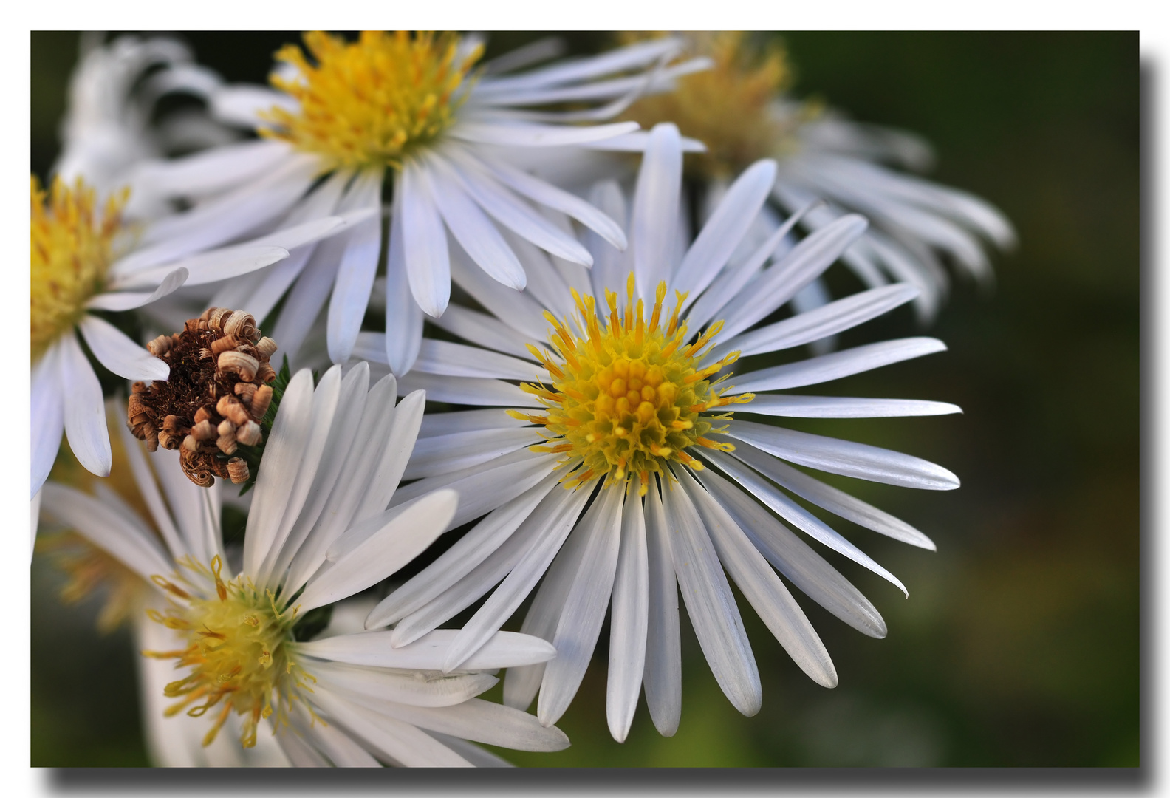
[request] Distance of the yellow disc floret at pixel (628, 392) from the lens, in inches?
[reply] roughly 2.0 in
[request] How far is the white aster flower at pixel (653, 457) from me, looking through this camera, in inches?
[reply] roughly 2.0 in
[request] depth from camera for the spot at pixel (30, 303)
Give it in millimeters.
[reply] roughly 59 mm
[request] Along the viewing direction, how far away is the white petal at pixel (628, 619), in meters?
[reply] roughly 0.049 m
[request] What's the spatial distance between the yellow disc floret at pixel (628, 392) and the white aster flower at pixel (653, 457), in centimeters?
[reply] roughly 0.3 cm
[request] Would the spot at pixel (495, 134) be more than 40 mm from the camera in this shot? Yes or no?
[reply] yes
